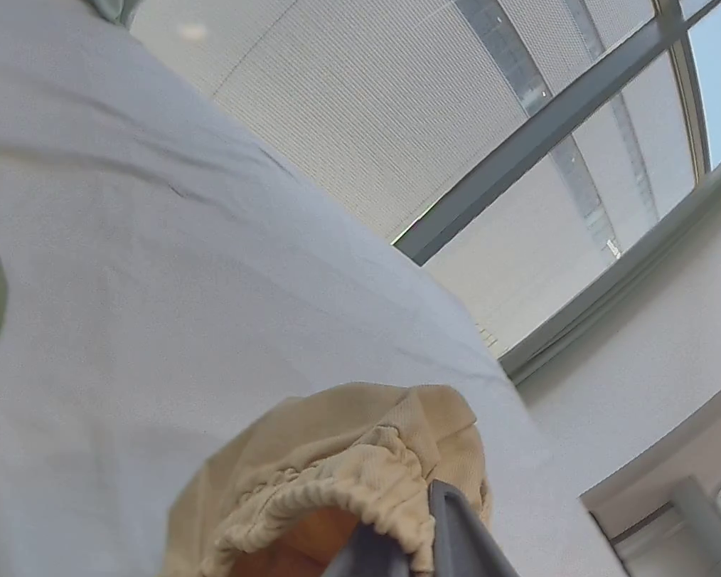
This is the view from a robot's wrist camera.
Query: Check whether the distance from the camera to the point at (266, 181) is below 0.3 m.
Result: Nope
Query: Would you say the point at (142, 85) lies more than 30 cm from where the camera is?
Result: Yep
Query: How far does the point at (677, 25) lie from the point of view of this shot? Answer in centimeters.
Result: 100.0 cm
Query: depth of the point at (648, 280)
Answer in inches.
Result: 65.8 in
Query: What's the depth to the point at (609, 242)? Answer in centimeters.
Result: 176.2 cm
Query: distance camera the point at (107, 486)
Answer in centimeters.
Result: 21.0 cm
